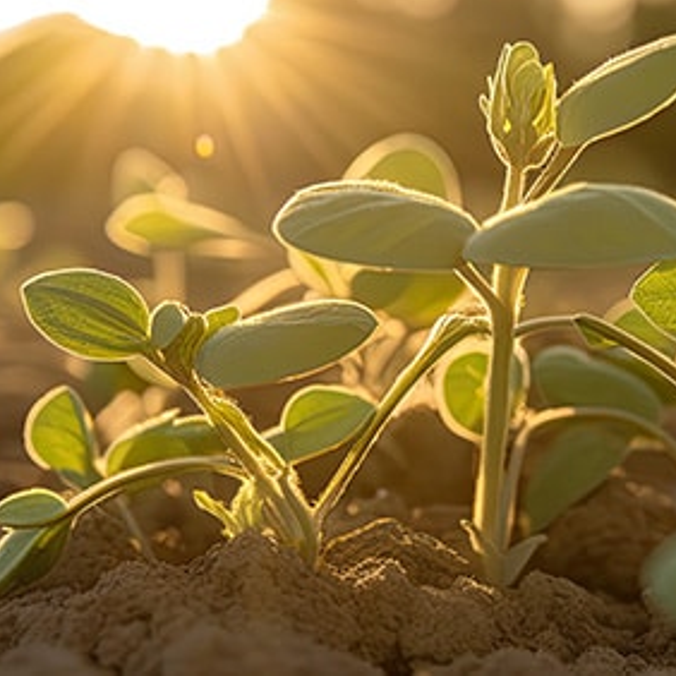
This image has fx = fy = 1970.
(1) Is it the pair of green leaves located at x=497, y=238 or the plant stem located at x=499, y=413 that's farther from the camera?
1: the plant stem
2: the pair of green leaves
Solution: 1
(2) If I drew a straight line from the spot at pixel x=73, y=310 to the plant stem located at x=499, y=413, how long would it be?
1: 0.085 m
2: 0.134 m
3: 0.212 m
4: 0.334 m
Solution: 1
(3) From this vantage point, how far off is the spot at pixel x=535, y=125?
1: 0.371 m
2: 0.215 m
3: 0.642 m
Solution: 1
(4) The spot at pixel x=173, y=339 is how far from the camera?
1: 0.343 m
2: 0.108 m
3: 0.192 m
4: 0.611 m
Solution: 1
(5) How far off is the spot at pixel x=73, y=310 from whoever took this picture?
1: 0.345 m
2: 0.867 m
3: 1.374 m
4: 0.547 m
Solution: 1
(6) What's the camera's distance to the spot at pixel x=610, y=403?
1: 0.223 m
2: 1.792 m
3: 0.895 m
4: 0.447 m
Solution: 4
